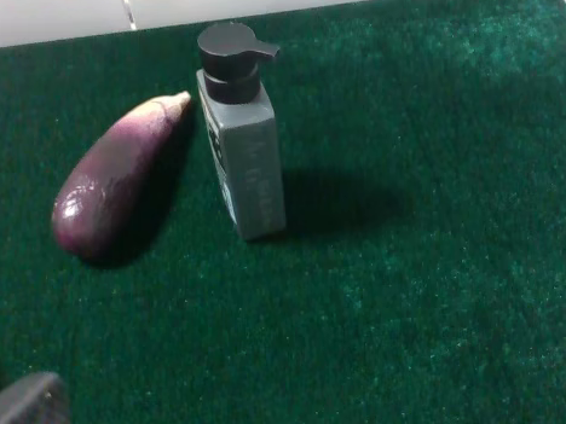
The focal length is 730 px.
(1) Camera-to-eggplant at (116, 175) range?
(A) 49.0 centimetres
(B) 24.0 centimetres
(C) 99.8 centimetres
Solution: (A) 49.0 centimetres
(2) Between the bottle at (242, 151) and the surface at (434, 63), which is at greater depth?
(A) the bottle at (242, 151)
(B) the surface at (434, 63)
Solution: (B) the surface at (434, 63)
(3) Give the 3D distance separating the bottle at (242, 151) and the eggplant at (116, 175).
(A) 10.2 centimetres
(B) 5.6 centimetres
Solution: (A) 10.2 centimetres
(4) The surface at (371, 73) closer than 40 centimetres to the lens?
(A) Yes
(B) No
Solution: (B) No
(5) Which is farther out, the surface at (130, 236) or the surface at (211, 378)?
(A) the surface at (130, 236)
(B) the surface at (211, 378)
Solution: (A) the surface at (130, 236)
